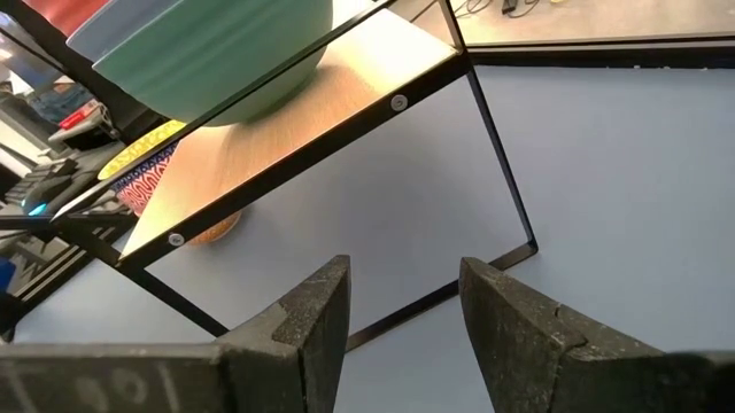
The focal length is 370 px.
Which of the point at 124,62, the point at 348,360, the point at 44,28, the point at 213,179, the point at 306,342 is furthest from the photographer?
the point at 44,28

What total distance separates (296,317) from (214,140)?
236 mm

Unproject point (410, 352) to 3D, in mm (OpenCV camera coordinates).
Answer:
(25, 99, 251)

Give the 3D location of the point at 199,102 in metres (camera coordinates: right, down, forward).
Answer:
(-0.094, -0.057, 0.197)

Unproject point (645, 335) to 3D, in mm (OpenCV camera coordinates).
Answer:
(144, 67, 193)

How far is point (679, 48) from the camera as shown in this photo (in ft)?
1.036

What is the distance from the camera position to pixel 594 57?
37.1cm

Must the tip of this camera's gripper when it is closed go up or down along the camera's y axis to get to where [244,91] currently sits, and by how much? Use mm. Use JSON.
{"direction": "up", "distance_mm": 72}

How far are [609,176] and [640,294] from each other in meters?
0.102

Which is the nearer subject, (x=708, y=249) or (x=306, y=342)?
(x=306, y=342)

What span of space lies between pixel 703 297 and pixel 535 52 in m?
0.320

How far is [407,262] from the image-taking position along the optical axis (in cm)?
30.4

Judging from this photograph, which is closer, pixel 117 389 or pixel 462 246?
pixel 117 389

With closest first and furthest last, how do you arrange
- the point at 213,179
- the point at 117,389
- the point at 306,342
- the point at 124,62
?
the point at 117,389 < the point at 306,342 < the point at 124,62 < the point at 213,179

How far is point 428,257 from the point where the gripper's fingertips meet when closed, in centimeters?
19.3

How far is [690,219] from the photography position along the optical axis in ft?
0.734

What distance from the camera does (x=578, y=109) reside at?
0.342 meters

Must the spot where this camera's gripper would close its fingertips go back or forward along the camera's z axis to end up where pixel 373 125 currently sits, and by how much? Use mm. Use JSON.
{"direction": "forward", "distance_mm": 72}

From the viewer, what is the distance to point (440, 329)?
0.253m

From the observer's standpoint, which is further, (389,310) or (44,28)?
(44,28)

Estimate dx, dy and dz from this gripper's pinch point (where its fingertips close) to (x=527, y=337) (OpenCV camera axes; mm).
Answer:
(19, 6, -40)

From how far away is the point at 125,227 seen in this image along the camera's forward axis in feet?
2.481

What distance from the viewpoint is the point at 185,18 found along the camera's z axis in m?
0.166

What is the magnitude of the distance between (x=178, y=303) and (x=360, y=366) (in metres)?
0.128

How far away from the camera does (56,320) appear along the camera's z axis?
0.592 m

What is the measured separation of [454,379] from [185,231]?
0.178 m
